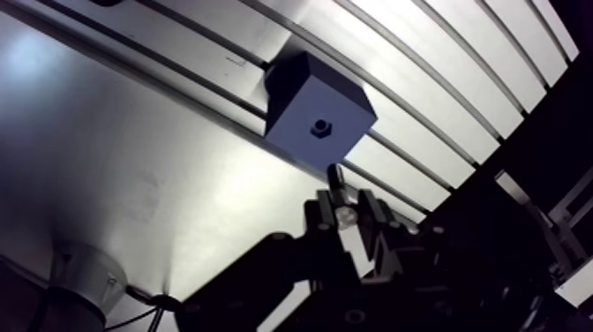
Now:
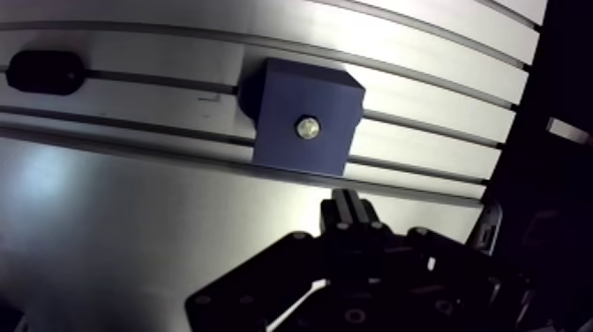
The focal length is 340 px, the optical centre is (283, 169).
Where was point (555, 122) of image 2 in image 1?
[504, 175]
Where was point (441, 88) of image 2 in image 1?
[427, 129]
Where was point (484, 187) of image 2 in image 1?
[424, 216]
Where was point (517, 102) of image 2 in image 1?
[480, 163]
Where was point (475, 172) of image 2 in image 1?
[423, 202]
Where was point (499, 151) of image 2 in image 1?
[449, 193]
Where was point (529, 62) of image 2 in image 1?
[505, 137]
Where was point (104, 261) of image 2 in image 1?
[75, 168]
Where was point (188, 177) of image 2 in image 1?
[190, 121]
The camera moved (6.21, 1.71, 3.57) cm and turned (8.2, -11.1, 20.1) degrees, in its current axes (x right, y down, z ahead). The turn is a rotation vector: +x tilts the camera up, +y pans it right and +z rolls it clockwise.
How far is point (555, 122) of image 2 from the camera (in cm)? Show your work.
In image 1: (504, 175)
Lens distortion: too large to triangulate
Estimated depth ≈ 133.6 cm
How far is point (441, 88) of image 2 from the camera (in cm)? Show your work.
In image 1: (427, 129)
Lens distortion: too large to triangulate
Estimated depth ≈ 31.1 cm
